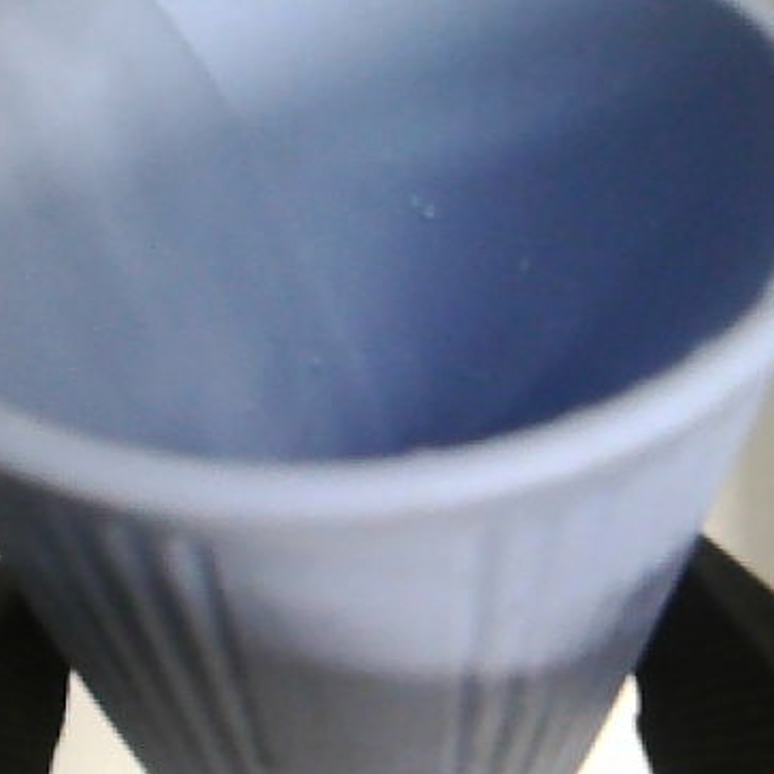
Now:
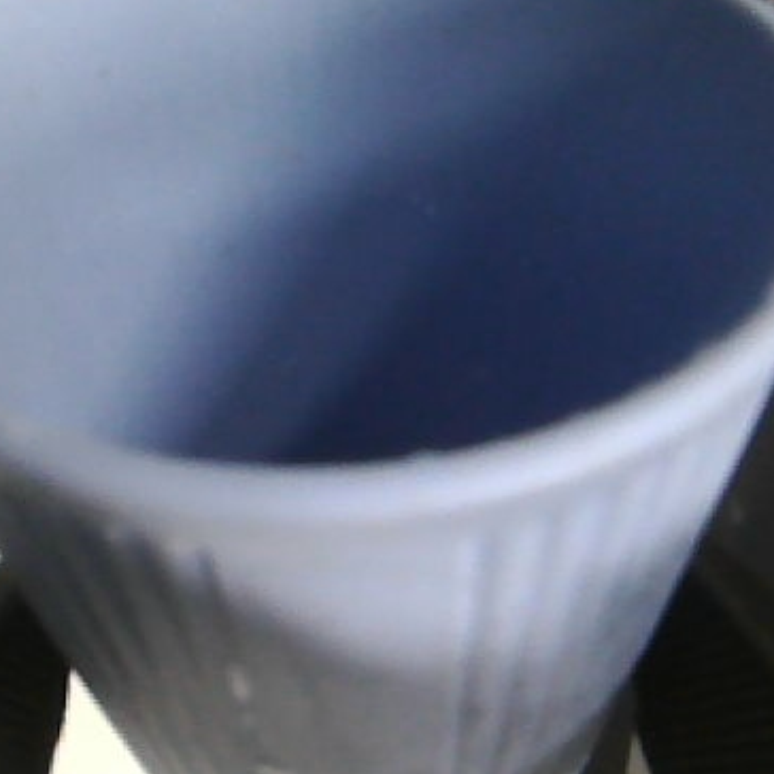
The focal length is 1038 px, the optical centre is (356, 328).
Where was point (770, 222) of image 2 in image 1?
on the gripper
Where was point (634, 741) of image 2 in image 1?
on the gripper
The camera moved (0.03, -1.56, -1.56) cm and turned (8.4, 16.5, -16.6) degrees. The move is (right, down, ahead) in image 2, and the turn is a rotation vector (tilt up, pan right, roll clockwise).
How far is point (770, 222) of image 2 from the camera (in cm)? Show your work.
In image 1: it moves with the camera, so can't triangulate
Depth ≈ 8.9 cm
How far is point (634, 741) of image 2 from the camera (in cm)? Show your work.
In image 1: it moves with the camera, so can't triangulate
Depth ≈ 7.5 cm
